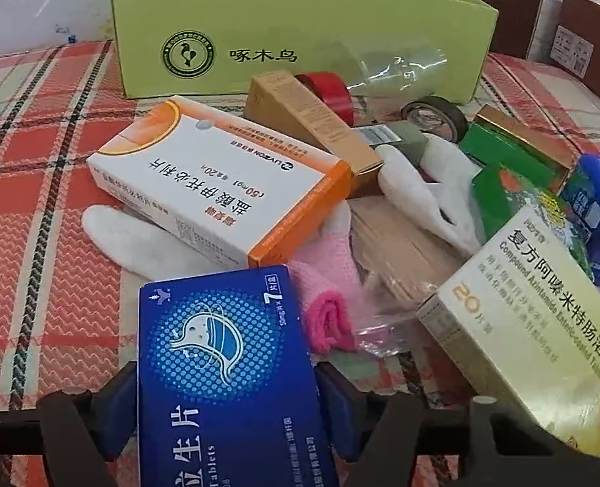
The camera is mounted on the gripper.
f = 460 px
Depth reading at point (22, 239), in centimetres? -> 19.2 centimetres, roughly.
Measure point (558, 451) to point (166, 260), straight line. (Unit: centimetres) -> I'd say 16.5 centimetres.
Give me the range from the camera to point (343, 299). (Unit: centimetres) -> I'd say 17.3 centimetres.
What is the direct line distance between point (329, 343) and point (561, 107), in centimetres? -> I'd say 40.0 centimetres.
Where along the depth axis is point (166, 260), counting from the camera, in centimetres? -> I'd say 19.0 centimetres.
